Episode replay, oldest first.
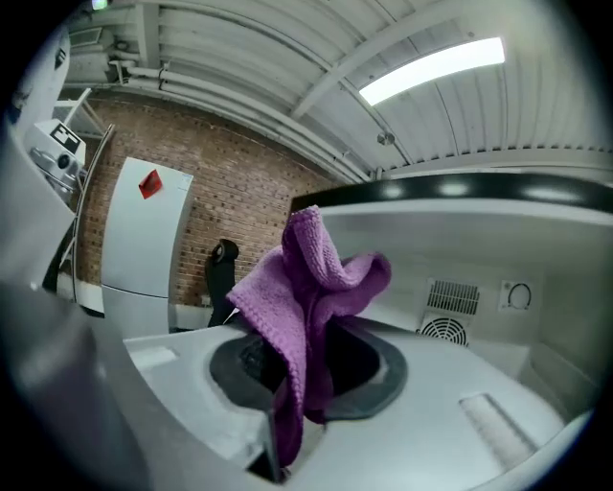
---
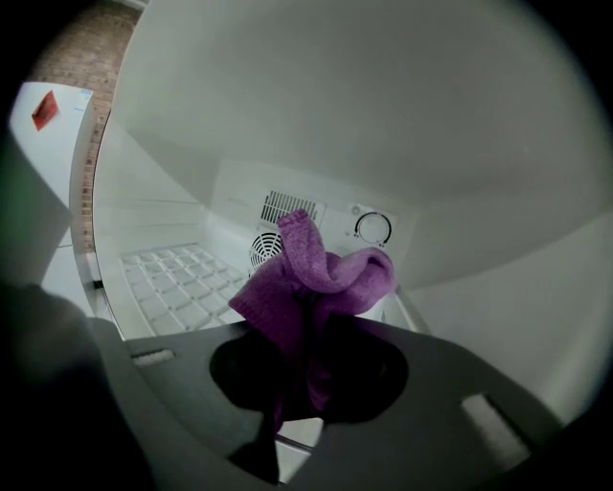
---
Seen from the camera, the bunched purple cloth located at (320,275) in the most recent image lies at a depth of 7.6 centimeters.
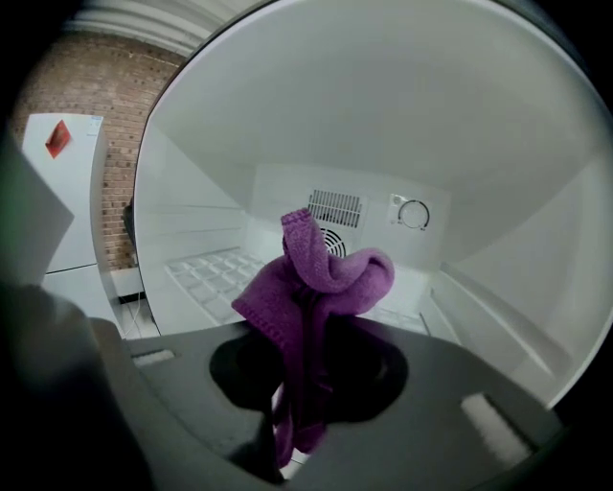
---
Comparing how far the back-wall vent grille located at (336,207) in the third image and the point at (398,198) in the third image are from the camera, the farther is the back-wall vent grille located at (336,207) in the third image.
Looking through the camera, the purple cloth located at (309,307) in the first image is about 9.0 centimeters away.
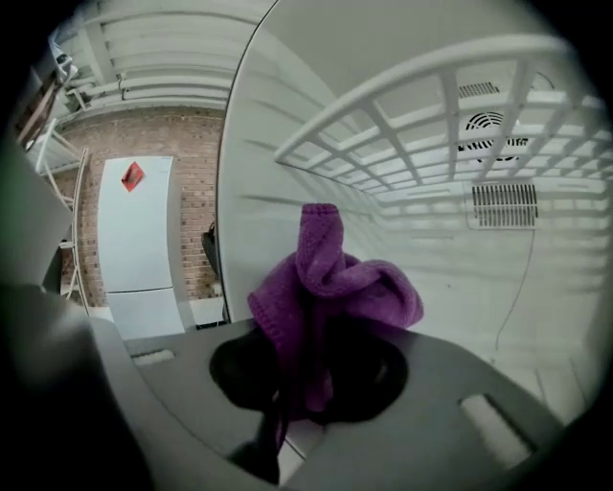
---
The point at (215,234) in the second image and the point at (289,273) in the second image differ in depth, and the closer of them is the point at (289,273) in the second image.
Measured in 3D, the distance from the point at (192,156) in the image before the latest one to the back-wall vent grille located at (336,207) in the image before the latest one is 23.0 centimeters.
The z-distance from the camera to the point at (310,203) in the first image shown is 16.0 centimeters.
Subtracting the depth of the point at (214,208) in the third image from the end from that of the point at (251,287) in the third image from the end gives -15.8 centimeters.
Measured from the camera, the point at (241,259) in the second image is 23.0 centimeters away.
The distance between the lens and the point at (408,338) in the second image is 5.5 centimeters.
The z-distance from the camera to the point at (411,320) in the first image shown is 21.3 centimeters.
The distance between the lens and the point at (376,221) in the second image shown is 16.3 centimeters.
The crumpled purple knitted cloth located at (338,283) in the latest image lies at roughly 7.8 centimeters from the camera.
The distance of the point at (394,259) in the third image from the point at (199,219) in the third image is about 30.2 centimeters.
